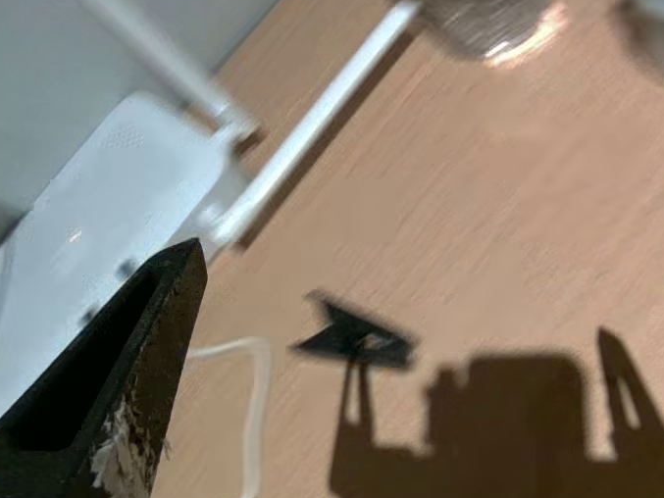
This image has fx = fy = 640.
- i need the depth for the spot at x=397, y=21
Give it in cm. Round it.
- I'd say 38 centimetres.
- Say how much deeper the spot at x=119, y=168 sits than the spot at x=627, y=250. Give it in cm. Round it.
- Depth difference is 14 centimetres.
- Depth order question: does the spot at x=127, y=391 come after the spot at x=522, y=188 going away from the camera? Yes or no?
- no
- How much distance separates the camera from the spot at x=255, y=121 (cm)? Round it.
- The depth is 43 centimetres.
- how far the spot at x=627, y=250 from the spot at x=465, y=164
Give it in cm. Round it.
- They're about 10 centimetres apart.
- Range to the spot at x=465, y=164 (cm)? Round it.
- It's 33 centimetres away.
